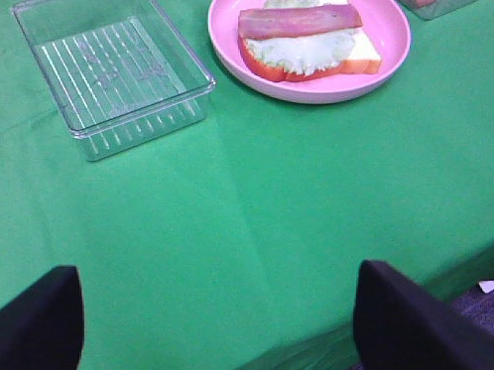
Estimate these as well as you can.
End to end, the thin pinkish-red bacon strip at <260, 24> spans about 12.8 cm.
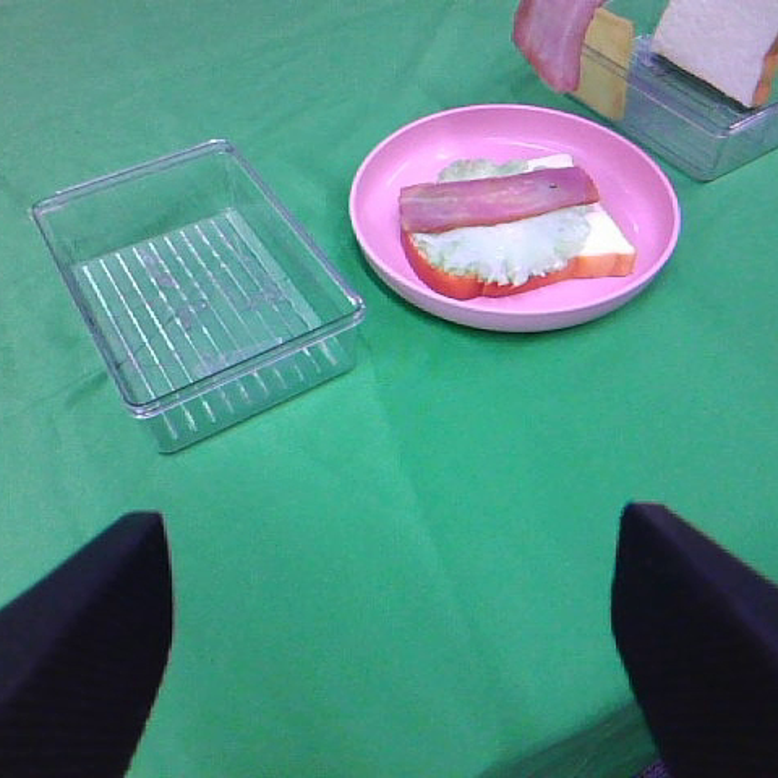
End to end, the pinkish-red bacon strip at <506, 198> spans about 12.7 cm.
